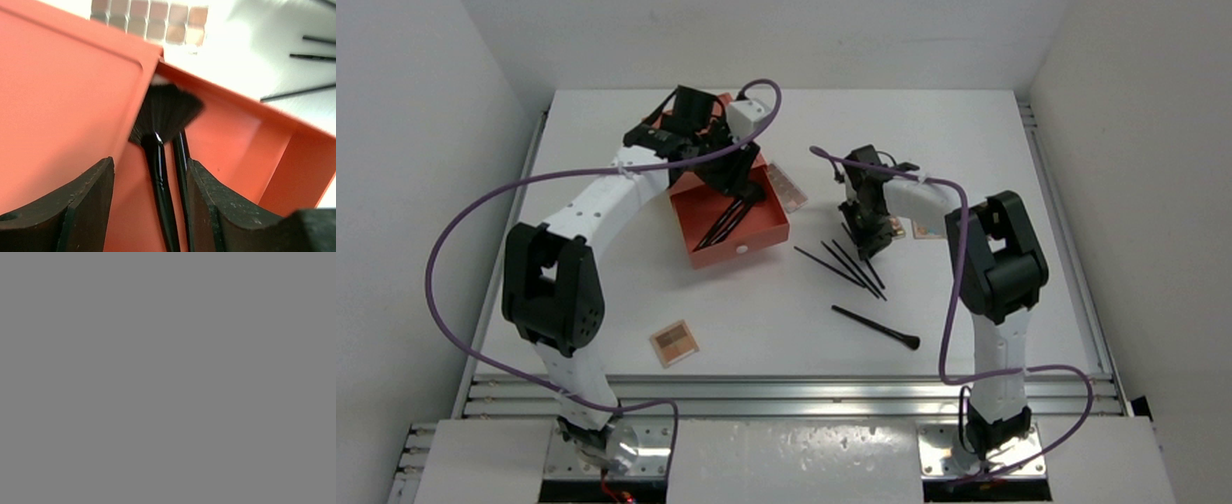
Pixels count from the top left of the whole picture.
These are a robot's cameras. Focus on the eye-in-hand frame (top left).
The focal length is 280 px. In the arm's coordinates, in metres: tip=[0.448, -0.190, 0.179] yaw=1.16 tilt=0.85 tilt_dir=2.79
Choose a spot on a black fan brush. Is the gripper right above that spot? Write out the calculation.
Black fan brush: at (163, 110)
Spot straight below the gripper: (160, 150)
Gap right in the image ~ 0.004 m
Gap up in the image ~ 0.031 m
Image right, in the arm's axes = (cos(yaw), sin(yaw)) = (cos(1.16), sin(1.16)) = (0.399, 0.917)
Image up, in the arm's axes = (-sin(yaw), cos(yaw)) = (-0.917, 0.399)
Move = gap right * image right + gap up * image up = 0.004 * (0.399, 0.917) + 0.031 * (-0.917, 0.399) = (-0.027, 0.016) m
New position = tip + move = (0.448, -0.190) + (-0.027, 0.016) = (0.421, -0.174) m
Length of the move = sqrt((-0.027)**2 + 0.016**2) = 0.031 m
Lined up (within 0.02 m)? 0.031 >= 0.02, so no
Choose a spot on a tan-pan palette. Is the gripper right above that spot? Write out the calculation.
Tan-pan palette: at (149, 19)
Spot straight below the gripper: (160, 150)
Gap right in the image ~ -0.016 m
Gap up in the image ~ 0.133 m
Image right, in the arm's axes = (cos(yaw), sin(yaw)) = (cos(1.16), sin(1.16)) = (0.399, 0.917)
Image up, in the arm's axes = (-sin(yaw), cos(yaw)) = (-0.917, 0.399)
Move = gap right * image right + gap up * image up = -0.016 * (0.399, 0.917) + 0.133 * (-0.917, 0.399) = (-0.128, 0.038) m
New position = tip + move = (0.448, -0.190) + (-0.128, 0.038) = (0.320, -0.152) m
Length of the move = sqrt((-0.128)**2 + 0.038**2) = 0.134 m
Lined up (within 0.02 m)? 0.134 >= 0.02, so no
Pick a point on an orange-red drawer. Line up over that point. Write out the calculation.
Orange-red drawer: at (304, 165)
Spot straight below the gripper: (160, 150)
Gap right in the image ~ 0.107 m
Gap up in the image ~ -0.010 m
Image right, in the arm's axes = (cos(yaw), sin(yaw)) = (cos(1.16), sin(1.16)) = (0.399, 0.917)
Image up, in the arm's axes = (-sin(yaw), cos(yaw)) = (-0.917, 0.399)
Move = gap right * image right + gap up * image up = 0.107 * (0.399, 0.917) + (-0.010) * (-0.917, 0.399) = (0.052, 0.094) m
New position = tip + move = (0.448, -0.190) + (0.052, 0.094) = (0.500, -0.096) m
Length of the move = sqrt(0.052**2 + 0.094**2) = 0.107 m
Lined up to begin with (within 0.02 m)? 0.107 >= 0.02, so no
